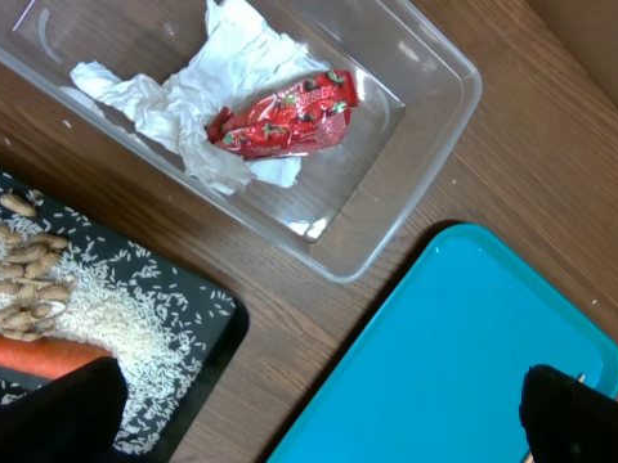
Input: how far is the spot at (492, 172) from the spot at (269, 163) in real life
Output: 22.6 cm.
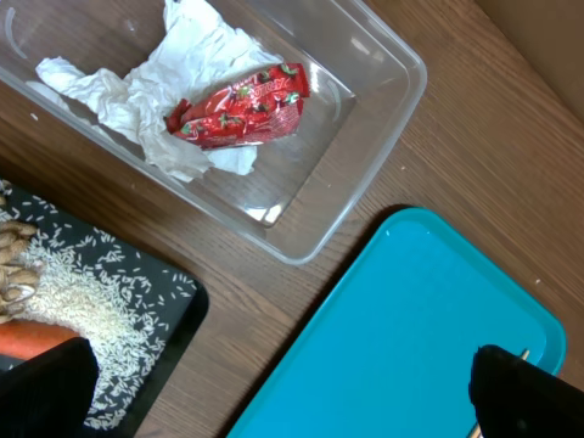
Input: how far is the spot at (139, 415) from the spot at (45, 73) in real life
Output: 30.7 cm.
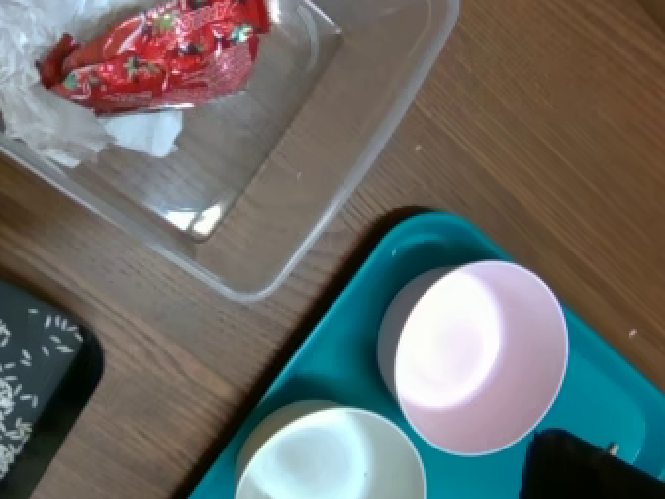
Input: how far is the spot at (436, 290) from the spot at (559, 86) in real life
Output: 17.7 cm.
